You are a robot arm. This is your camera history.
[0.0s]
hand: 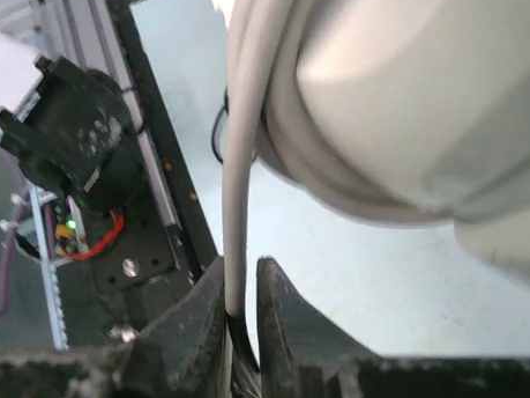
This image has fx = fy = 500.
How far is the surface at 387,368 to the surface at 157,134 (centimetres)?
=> 48.9 centimeters.
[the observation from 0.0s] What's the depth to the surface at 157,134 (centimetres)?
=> 50.3 centimeters.
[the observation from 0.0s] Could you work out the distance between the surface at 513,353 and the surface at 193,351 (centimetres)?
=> 34.4 centimeters.
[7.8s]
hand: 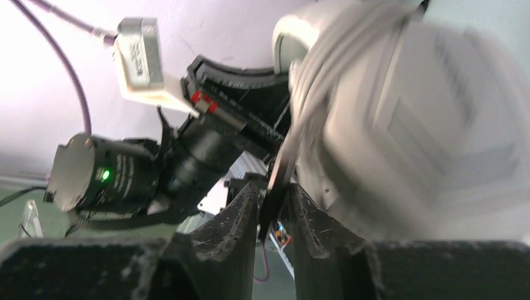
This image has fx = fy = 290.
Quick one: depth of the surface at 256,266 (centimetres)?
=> 62.2 centimeters.
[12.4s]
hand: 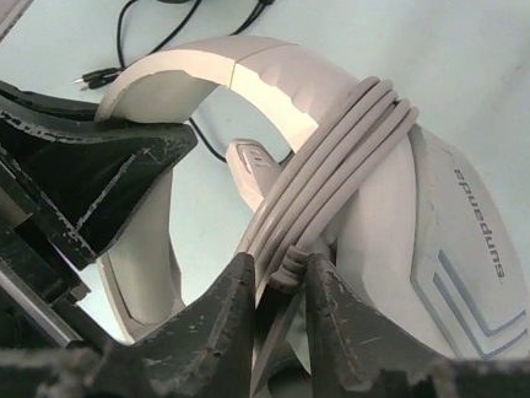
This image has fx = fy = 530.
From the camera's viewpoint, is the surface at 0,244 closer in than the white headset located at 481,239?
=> Nope.
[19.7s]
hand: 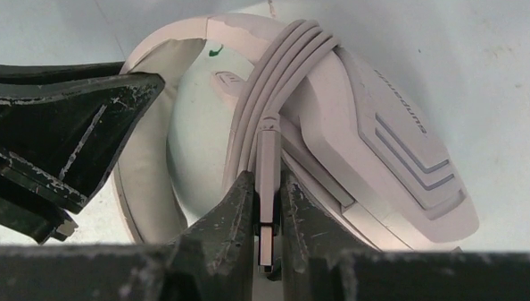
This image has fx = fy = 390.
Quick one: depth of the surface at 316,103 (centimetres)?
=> 14.2 centimeters.
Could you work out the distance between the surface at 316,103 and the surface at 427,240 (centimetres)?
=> 6.4 centimeters.
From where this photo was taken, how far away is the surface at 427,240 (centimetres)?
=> 14.0 centimeters.
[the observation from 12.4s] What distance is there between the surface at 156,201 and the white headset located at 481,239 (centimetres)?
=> 16.4 centimeters.
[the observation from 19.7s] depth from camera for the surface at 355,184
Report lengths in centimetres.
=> 14.2 centimeters.
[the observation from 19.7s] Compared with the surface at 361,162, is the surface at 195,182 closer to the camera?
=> Nope.
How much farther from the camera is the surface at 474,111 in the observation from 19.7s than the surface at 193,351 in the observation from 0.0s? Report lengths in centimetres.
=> 12.4 centimeters.
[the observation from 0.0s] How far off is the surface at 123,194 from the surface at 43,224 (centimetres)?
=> 10.0 centimeters.
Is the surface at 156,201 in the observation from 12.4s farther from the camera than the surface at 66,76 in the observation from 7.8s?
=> Nope.
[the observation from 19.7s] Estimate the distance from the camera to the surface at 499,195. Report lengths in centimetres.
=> 21.1 centimeters.
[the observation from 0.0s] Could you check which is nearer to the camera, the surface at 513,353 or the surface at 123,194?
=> The surface at 513,353.
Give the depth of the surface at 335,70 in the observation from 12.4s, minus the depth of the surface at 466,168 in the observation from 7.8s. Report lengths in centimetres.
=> 5.2 centimeters.
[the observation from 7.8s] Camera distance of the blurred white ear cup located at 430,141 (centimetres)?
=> 11.8 centimeters.
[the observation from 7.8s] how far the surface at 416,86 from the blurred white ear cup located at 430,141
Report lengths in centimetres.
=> 2.3 centimeters.
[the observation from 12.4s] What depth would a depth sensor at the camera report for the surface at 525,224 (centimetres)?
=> 40.2 centimeters.
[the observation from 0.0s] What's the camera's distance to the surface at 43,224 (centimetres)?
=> 46.7 centimeters.
